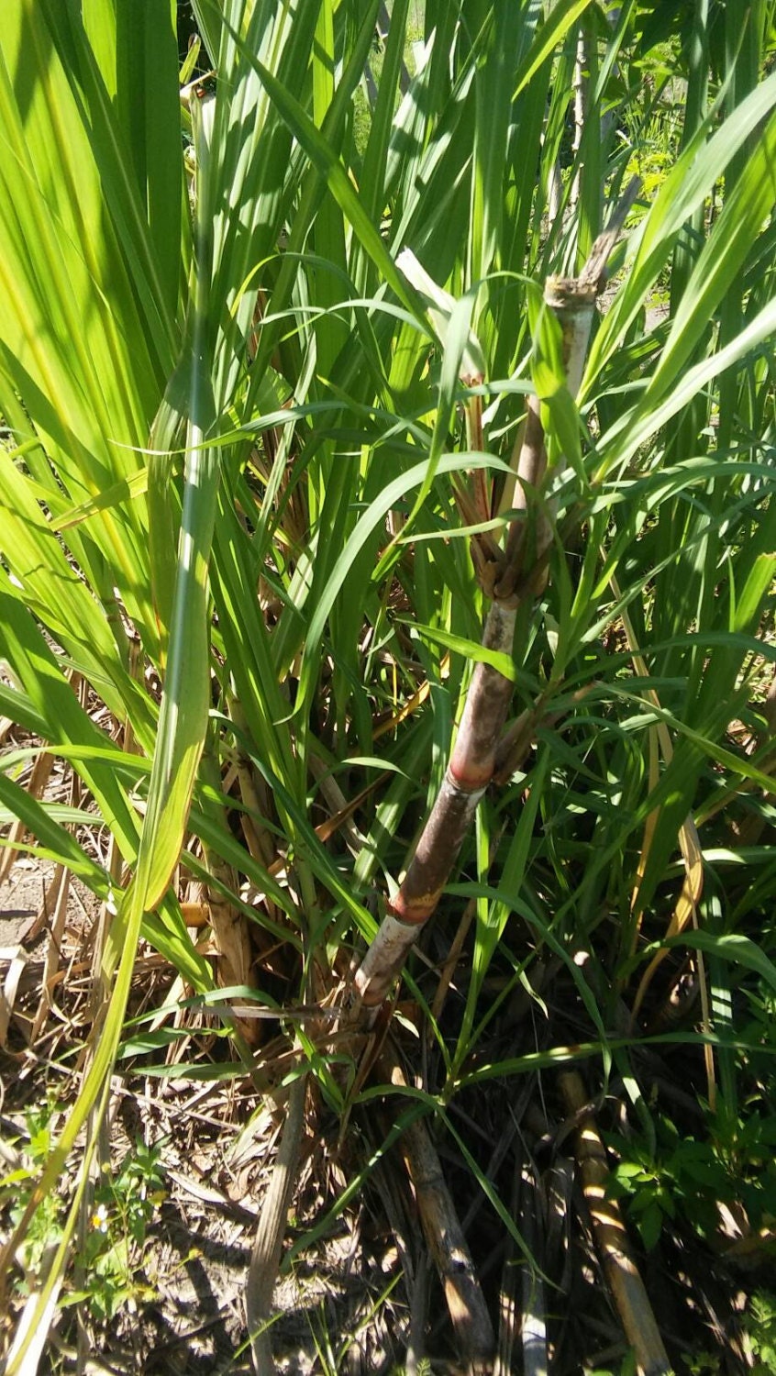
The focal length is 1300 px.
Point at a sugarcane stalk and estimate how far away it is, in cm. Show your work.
Position in the image: (500, 638)
Opposite edges: (376, 1002), (637, 183)
Apparent size = √((637 - 376)² + (1002 - 183)²) = 860 px
True size ≈ 61.0 cm
Depth = focal length × true size / apparent size = 1300 × 61.0 / 860 = 92.2 cm
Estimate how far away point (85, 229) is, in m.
1.024
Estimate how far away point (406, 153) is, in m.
1.151
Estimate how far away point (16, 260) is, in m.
0.991
